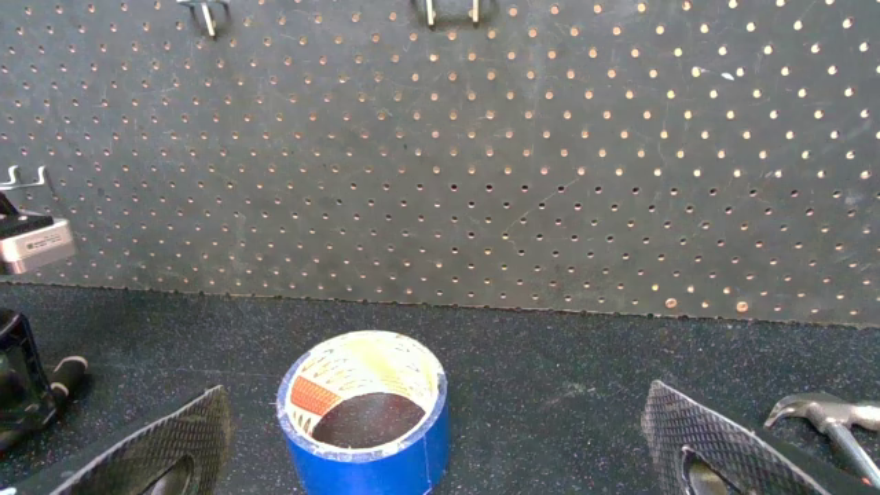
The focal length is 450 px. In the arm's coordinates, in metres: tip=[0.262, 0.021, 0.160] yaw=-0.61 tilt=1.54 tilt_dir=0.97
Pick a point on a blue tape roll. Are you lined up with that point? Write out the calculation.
Blue tape roll: pixel (366, 410)
Where the gripper would land if lowered vertically: below the image
Gap right in the image ~ -0.055 m
Gap up in the image ~ 0.125 m
Image right, in the arm's axes = (cos(yaw), sin(yaw)) = (cos(-0.61), sin(-0.61)) = (0.820, -0.573)
Image up, in the arm's axes = (-sin(yaw), cos(yaw)) = (0.573, 0.820)
Move = gap right * image right + gap up * image up = -0.055 * (0.820, -0.573) + 0.125 * (0.573, 0.820) = (0.027, 0.134) m
New position = tip + move = (0.262, 0.021) + (0.027, 0.134) = (0.289, 0.155) m
Length of the move = sqrt(0.027**2 + 0.134**2) = 0.137 m
Lined up (within 0.02 m)? 0.137 >= 0.02, so no
